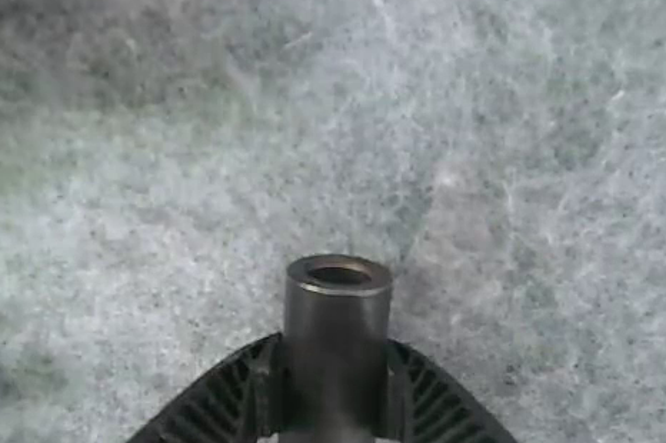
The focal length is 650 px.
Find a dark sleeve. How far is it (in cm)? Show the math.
Pixel: (338, 319)
Edge pixels: (280, 361), (387, 364)
Size in pixels = √((387 − 280)² + (364 − 361)²) = 107 px
Actual size ≈ 1.9 cm
Distance = focal length × actual size ÷ size in pixels = 650 × 1.9 ÷ 107 = 11.5 cm
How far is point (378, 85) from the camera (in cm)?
12.4
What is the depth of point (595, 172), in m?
0.13
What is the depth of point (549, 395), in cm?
13.2
